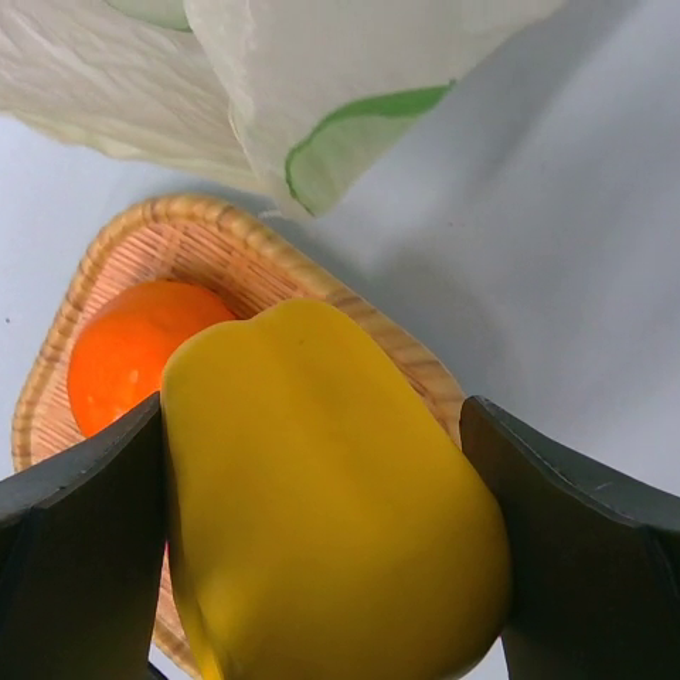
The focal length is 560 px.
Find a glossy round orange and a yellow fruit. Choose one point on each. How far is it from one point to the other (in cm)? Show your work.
Glossy round orange: at (122, 347), depth ≈ 20.1 cm
Yellow fruit: at (340, 544), depth ≈ 9.4 cm
Gap in the image plane ≈ 8.3 cm
Depth gap = 20.1 - 9.4 = 10.7 cm
Distance = √(gap in the image plane² + depth gap²) = √(8.3² + 10.7²) = 13.5 cm
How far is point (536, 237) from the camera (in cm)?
20.1
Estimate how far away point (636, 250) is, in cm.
19.0
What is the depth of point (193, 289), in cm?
22.0
